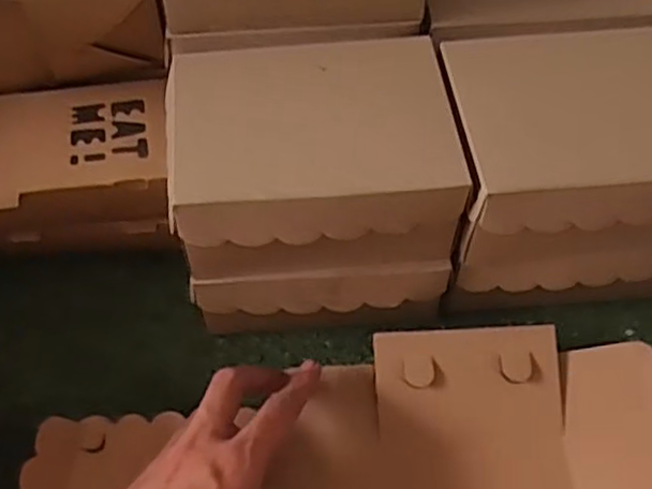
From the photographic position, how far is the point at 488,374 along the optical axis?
0.496 metres

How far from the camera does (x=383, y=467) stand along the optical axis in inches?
18.87

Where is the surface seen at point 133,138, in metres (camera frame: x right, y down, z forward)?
(-0.128, -0.070, 0.500)

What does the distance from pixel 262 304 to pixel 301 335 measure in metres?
0.060

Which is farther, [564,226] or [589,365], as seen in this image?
[589,365]

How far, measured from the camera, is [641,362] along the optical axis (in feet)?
1.627

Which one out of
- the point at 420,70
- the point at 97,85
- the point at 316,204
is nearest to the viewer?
the point at 316,204

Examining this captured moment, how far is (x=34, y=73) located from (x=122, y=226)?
0.117 m

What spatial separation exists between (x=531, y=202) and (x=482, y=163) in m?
0.034

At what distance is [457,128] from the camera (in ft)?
1.450

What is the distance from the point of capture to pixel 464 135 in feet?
1.441

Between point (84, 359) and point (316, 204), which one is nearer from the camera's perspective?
point (316, 204)

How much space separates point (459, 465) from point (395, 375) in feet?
0.225

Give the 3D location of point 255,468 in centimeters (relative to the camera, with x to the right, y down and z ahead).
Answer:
(-3.8, 11.9, 40.3)

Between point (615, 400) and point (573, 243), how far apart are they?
0.113m

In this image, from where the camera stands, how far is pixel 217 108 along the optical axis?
44.1 cm

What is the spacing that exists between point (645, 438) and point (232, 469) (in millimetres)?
264

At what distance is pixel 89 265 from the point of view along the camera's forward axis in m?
0.566

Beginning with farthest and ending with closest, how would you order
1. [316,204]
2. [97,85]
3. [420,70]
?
[97,85], [420,70], [316,204]

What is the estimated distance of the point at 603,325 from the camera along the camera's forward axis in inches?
21.63

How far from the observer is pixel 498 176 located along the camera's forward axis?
42.0 cm

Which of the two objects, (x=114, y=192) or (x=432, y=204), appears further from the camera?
(x=114, y=192)

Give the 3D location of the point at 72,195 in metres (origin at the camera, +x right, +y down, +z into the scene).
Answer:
(-0.163, -0.031, 0.483)
